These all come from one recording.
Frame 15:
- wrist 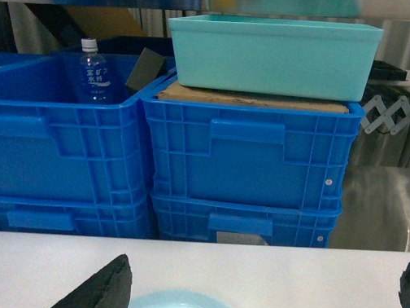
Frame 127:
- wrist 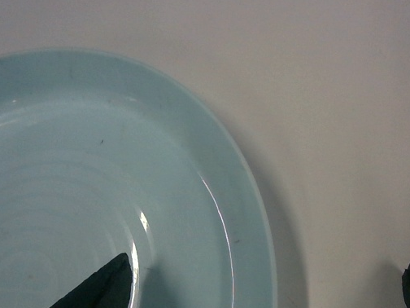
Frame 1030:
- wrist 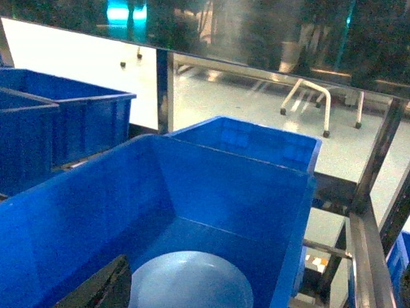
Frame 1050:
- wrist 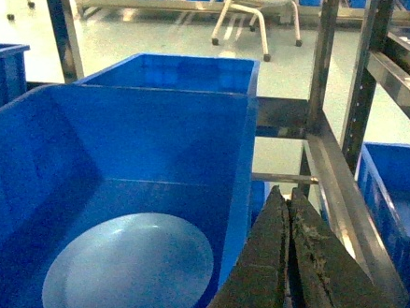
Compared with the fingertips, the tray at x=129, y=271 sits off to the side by 158 millimeters to the left.
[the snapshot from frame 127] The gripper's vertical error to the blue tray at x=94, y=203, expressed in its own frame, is 8 millimeters up.
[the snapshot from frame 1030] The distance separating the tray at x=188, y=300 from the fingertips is 423 millimeters.
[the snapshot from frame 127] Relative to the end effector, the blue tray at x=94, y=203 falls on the left.
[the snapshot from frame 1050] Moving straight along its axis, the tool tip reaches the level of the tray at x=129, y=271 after 218 millimeters.
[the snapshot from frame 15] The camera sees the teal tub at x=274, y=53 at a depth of 482 millimeters.
